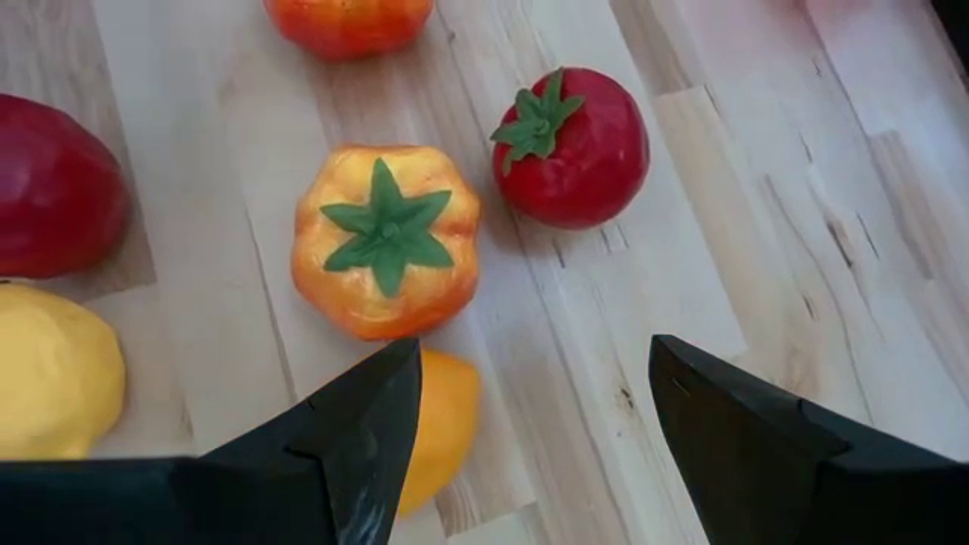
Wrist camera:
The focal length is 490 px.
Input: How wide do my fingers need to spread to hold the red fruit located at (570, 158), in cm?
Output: ~6.7 cm.
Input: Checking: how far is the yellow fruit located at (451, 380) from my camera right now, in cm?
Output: ~19.1 cm.
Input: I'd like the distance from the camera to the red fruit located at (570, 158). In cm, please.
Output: ~19.7 cm.
